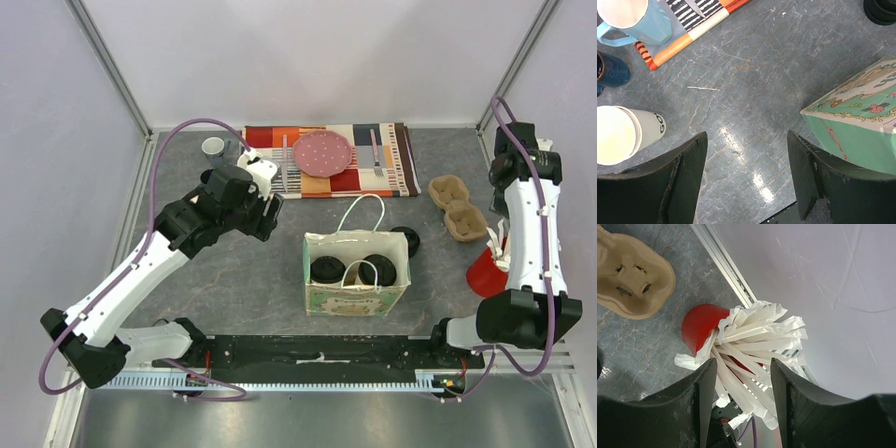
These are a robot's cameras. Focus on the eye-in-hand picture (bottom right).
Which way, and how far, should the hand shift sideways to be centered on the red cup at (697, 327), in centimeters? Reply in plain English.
For the fingers to line up with the red cup at (697, 327), the hand should shift 6.7 centimeters left.
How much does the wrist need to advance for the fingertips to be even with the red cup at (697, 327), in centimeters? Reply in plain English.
Depth-wise, along the approach, the red cup at (697, 327) lies in front of the fingers by 10.1 centimeters.
